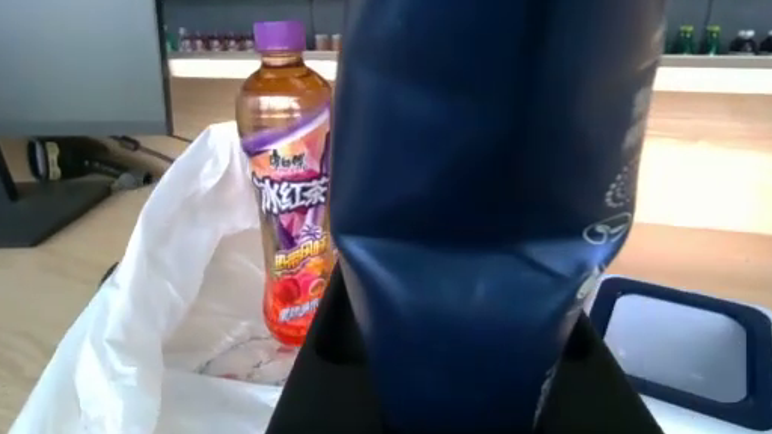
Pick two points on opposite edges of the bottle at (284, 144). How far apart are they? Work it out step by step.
True span: about 21.4 cm
Edge pixels: (282, 21), (288, 344)
Apparent span = sqrt((288 - 282)^2 + (344 - 21)^2) = 323 px
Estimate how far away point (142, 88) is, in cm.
54.5
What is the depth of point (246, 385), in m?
0.32
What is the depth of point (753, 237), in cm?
52.3
